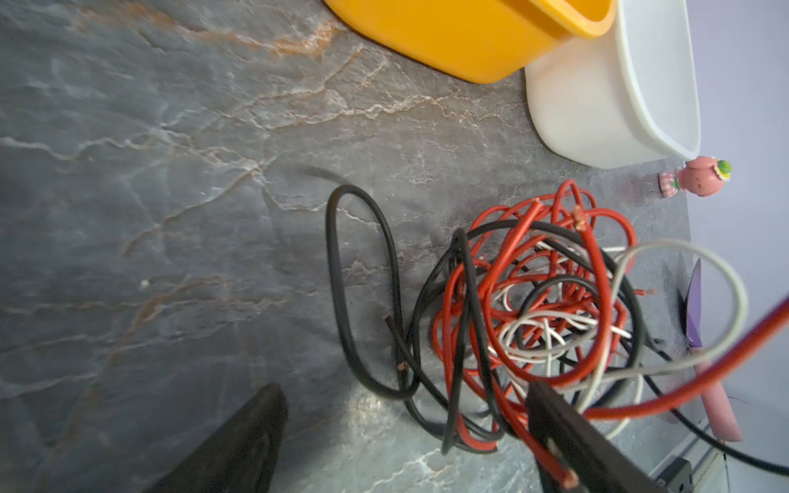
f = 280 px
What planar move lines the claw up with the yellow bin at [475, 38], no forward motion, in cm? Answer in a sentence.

To aim the arm at the yellow bin at [475, 38], jog it 3.6cm to the right and 10.9cm up.

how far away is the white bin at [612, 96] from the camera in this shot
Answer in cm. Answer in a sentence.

From where the picture was taken, the white bin at [612, 96] is about 15.8cm away.

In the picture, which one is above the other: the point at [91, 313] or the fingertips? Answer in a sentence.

In the picture, the point at [91, 313] is above the fingertips.

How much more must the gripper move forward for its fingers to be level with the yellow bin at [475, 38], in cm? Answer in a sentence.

The forward offset of the yellow bin at [475, 38] from the gripper's fingertips along the tool axis is 9.0cm.

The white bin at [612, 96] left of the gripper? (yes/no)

no

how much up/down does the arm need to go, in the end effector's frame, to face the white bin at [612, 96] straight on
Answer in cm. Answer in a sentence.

Looking through the wrist camera, the vertical separation between the gripper's forward line and the white bin at [612, 96] is 8.6cm up.

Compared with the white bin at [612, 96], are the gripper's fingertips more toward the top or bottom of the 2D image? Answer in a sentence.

The gripper's fingertips are nearer the bottom of the 2D image than the white bin at [612, 96].

